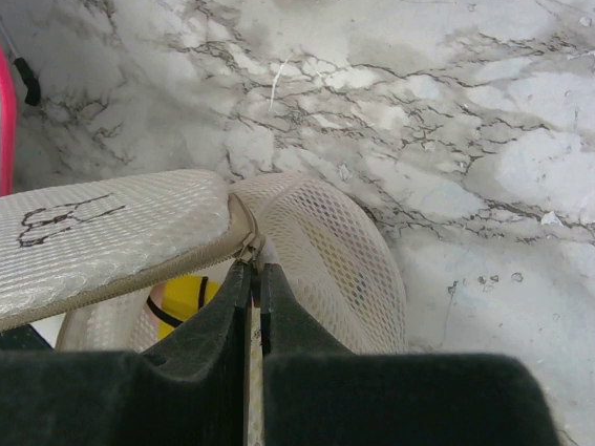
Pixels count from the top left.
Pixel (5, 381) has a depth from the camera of 3.2 cm.
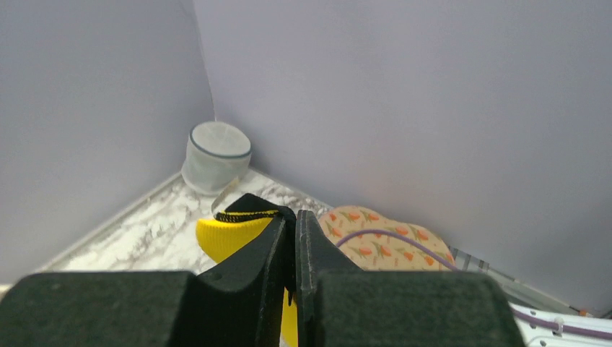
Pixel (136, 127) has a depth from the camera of 74.7 cm.
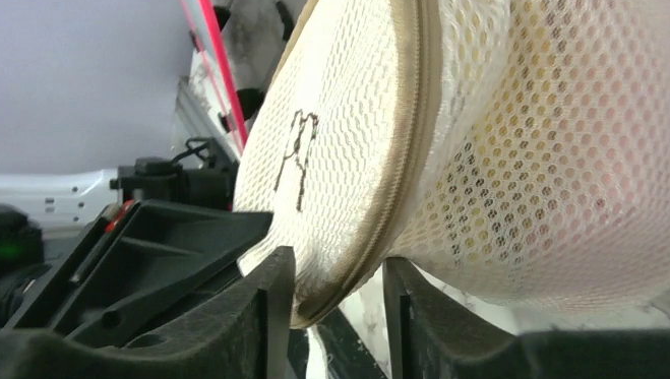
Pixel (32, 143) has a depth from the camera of 74.6 cm.
